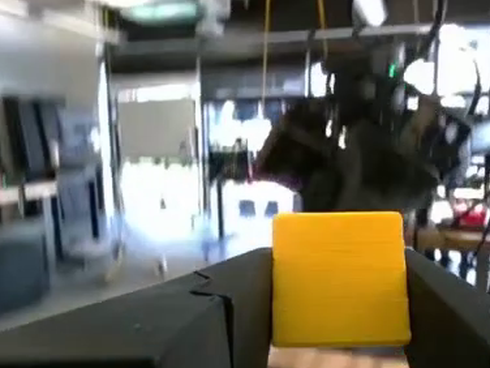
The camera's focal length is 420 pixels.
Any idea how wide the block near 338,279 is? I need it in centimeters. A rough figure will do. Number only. 3
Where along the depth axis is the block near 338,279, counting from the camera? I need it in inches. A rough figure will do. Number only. 4
